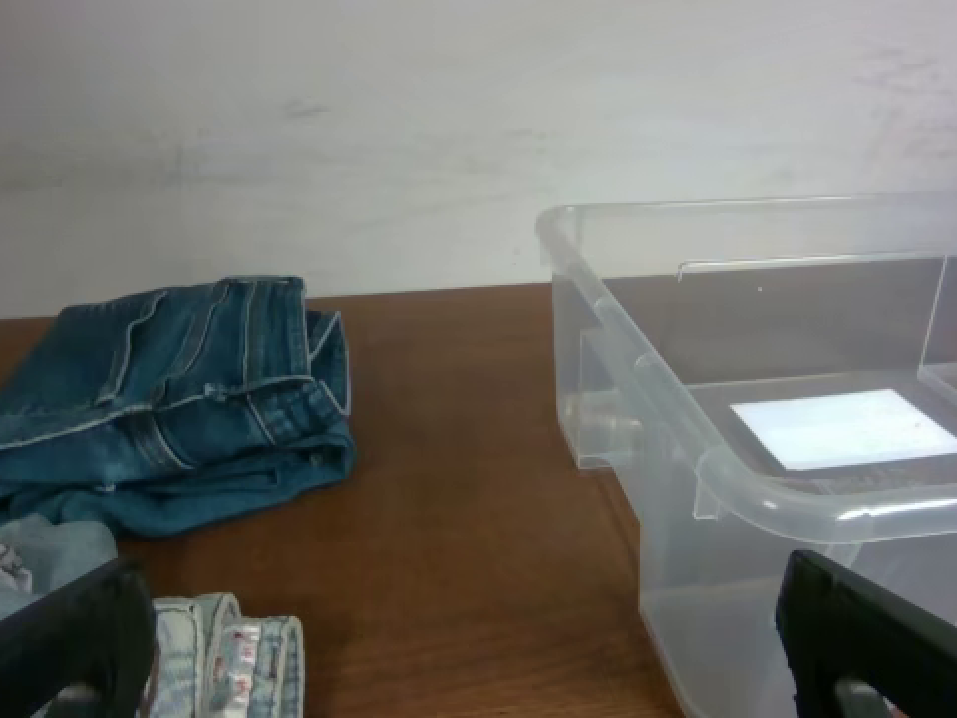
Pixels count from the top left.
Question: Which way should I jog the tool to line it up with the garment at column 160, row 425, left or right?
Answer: left

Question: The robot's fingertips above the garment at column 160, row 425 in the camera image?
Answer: no

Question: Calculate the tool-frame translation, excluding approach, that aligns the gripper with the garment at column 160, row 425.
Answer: left by 15.4 centimetres and down by 9.9 centimetres

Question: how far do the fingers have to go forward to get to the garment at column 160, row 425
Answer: 20.4 centimetres

